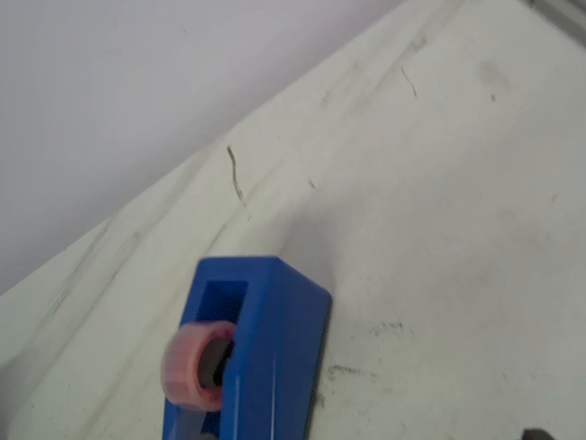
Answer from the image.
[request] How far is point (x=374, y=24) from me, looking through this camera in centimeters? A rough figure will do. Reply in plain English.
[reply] Somewhere near 36 cm.
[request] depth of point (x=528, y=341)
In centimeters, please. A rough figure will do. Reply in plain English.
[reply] Around 18 cm.
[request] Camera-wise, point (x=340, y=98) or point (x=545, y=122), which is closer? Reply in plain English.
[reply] Point (x=545, y=122) is the nearer one.
